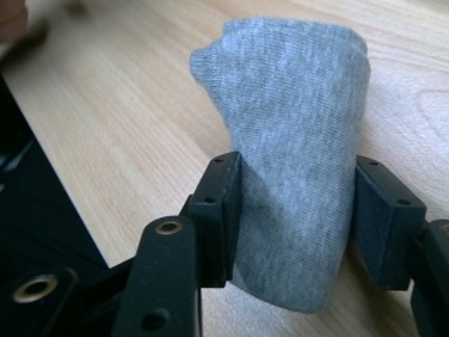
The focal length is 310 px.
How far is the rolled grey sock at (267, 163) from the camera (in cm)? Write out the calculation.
Physical span ≈ 7.9 cm
Opposite edges: (251, 294), (285, 20)
Span in pixels = √((285 - 251)² + (294 - 20)²) = 276 px
Distance = focal length × physical span / span in pixels = 310 × 7.9 / 276 = 8.9 cm
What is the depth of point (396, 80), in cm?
11.9
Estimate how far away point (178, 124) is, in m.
0.151
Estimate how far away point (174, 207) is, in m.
0.135
